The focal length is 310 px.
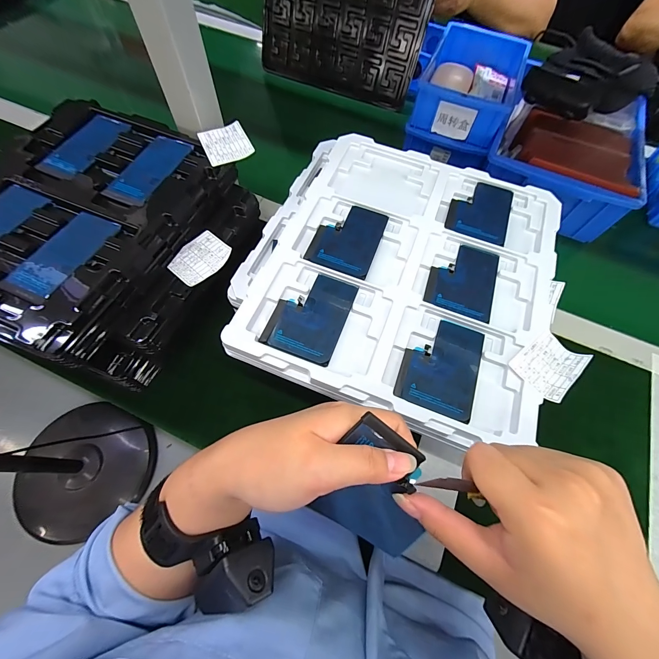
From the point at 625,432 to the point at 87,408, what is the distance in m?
1.299

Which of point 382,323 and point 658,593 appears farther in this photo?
point 382,323

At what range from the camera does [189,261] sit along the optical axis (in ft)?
1.069

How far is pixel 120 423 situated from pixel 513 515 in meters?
1.185

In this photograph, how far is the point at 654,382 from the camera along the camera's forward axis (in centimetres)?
38.1

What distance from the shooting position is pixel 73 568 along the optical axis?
0.225 meters

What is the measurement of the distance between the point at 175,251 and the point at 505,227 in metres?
0.363

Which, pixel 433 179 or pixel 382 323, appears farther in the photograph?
pixel 433 179

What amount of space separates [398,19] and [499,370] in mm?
601

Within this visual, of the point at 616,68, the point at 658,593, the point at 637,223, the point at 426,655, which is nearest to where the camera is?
the point at 658,593

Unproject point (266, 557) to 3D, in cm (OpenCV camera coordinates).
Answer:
(-4.0, 14.4, 19.5)

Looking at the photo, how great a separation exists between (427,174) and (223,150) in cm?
24.2

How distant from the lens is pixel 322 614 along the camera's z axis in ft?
0.739

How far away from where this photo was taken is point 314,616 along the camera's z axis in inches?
8.60

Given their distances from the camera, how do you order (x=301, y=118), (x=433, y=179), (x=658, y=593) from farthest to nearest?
(x=301, y=118) → (x=433, y=179) → (x=658, y=593)

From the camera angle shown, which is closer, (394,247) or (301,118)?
(394,247)

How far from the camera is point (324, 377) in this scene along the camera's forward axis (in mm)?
266

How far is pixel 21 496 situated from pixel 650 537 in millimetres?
1397

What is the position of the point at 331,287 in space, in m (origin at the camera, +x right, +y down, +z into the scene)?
(0.002, -0.042, 0.313)

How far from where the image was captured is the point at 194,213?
0.333 m

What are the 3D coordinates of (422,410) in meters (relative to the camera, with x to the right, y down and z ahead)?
(0.078, 0.067, 0.260)

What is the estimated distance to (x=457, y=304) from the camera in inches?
12.26

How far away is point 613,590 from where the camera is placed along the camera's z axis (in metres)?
0.143
